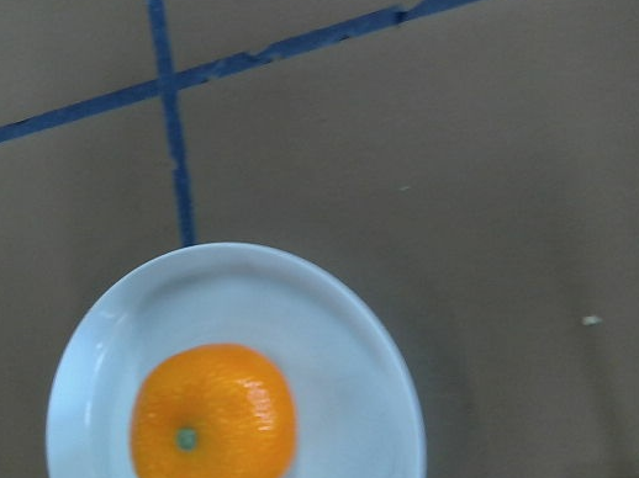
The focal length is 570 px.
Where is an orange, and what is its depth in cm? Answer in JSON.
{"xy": [214, 410], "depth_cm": 23.6}
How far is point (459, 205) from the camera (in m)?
0.27
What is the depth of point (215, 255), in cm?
28.1
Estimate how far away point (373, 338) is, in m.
0.26
